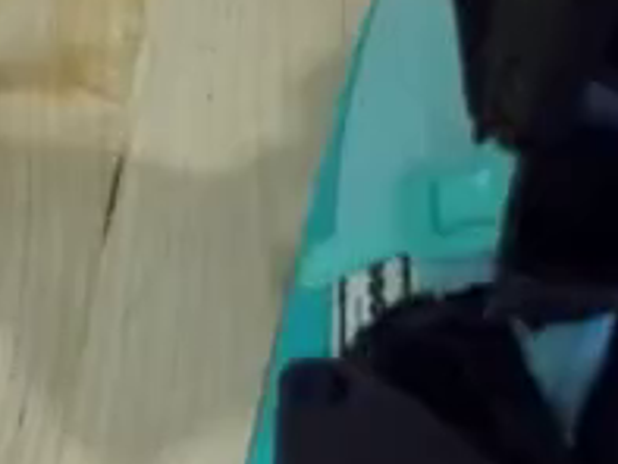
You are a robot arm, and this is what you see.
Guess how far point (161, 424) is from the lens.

Its depth is about 11 inches.

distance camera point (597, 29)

Depth: 4 inches.

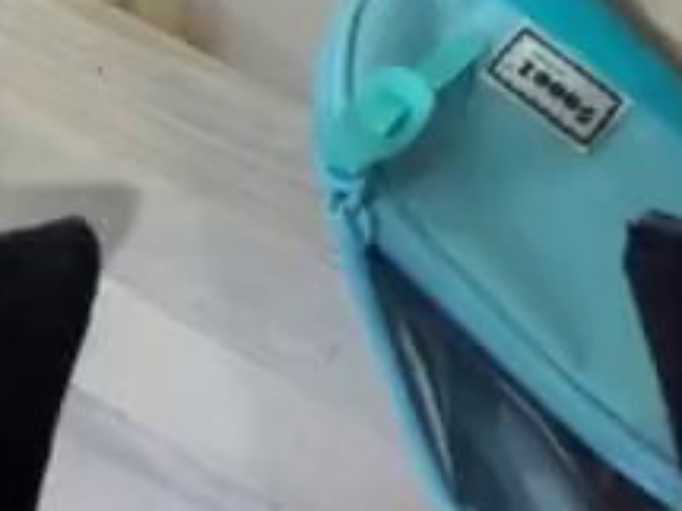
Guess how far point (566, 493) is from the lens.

Its depth is about 11 inches.

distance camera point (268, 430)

Depth: 16 inches.

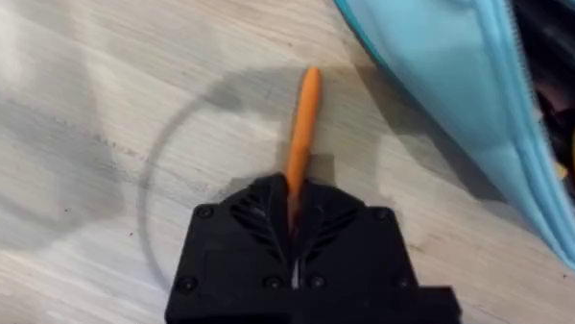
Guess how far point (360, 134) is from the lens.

Its depth is about 8 inches.

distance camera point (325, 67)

Depth: 8 inches.

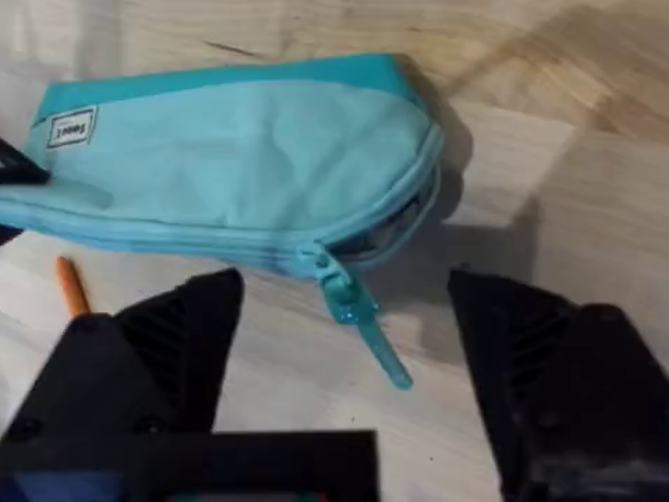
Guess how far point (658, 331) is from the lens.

Its depth is about 9 inches.

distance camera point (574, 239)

Depth: 9 inches.

